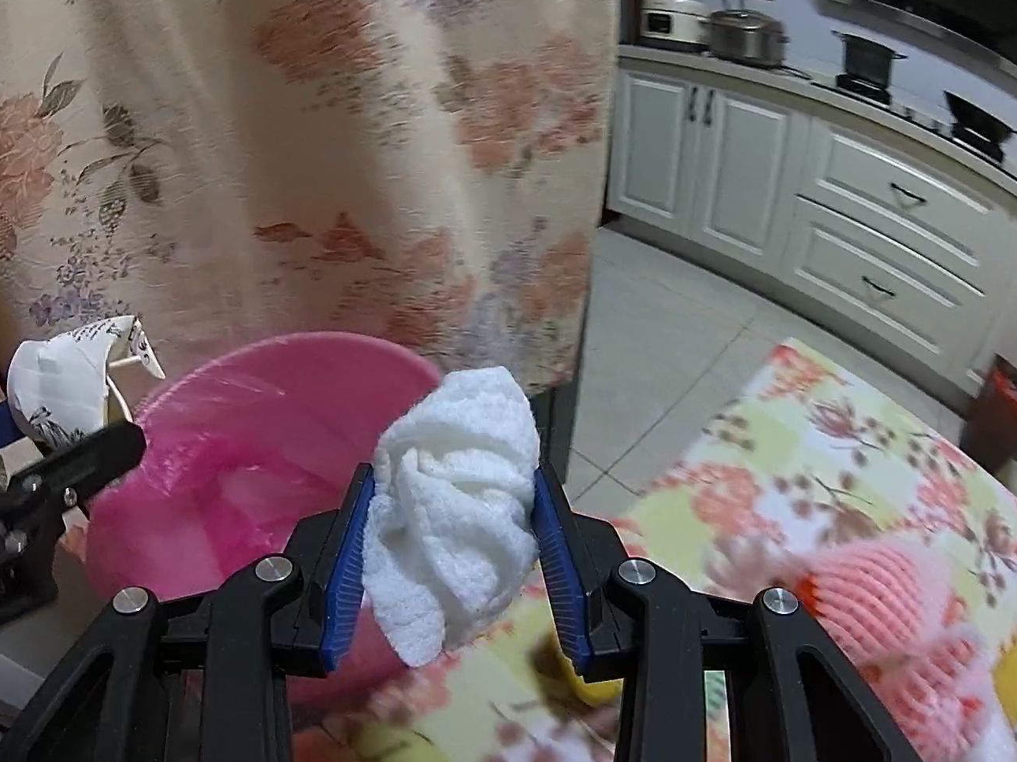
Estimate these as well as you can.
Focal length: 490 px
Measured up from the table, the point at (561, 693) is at 0.0 centimeters.
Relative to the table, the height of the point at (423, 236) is 11.5 centimeters.
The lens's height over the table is 27.1 centimeters.
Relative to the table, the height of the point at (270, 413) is 2.3 centimeters.
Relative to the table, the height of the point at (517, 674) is 0.0 centimeters.
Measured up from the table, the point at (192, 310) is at 11.4 centimeters.
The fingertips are 16.2 centimeters off the table.
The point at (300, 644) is 20.0 centimeters above the table.
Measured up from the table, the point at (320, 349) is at 7.0 centimeters.
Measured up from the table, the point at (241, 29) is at 29.9 centimeters.
